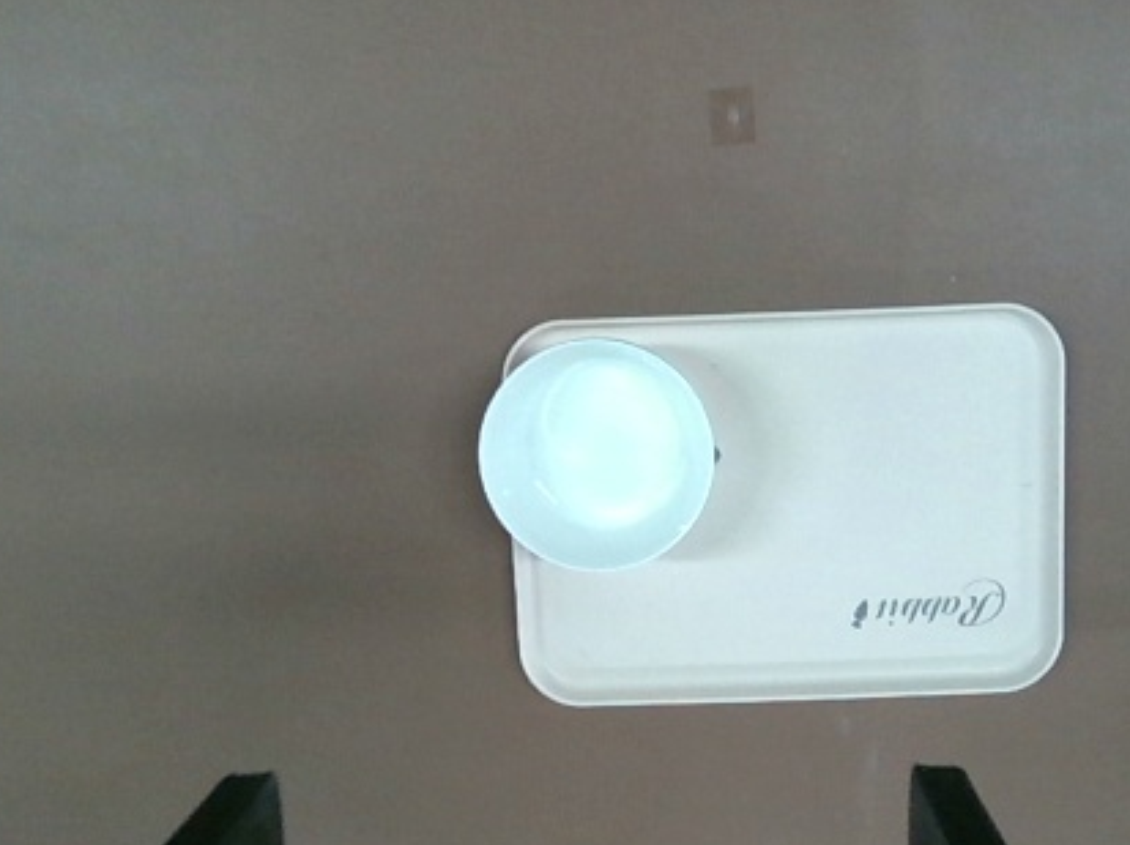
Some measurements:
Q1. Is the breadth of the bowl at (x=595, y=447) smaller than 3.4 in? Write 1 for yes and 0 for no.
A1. 0

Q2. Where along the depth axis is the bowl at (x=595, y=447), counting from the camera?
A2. Roughly 22.5 in.

